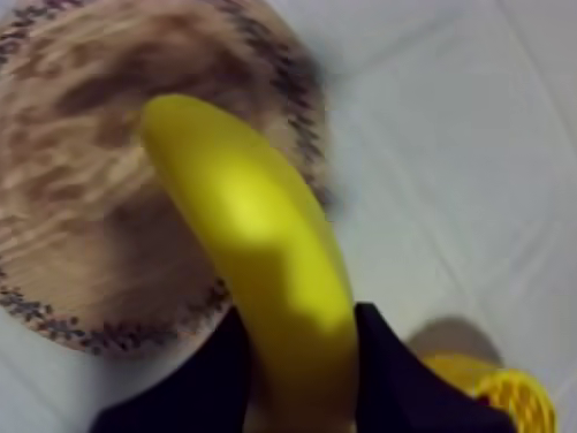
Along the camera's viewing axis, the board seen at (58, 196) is 11.9 inches out.
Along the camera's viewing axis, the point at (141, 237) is 12.5 inches out.
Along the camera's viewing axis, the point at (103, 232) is 12.2 inches out.
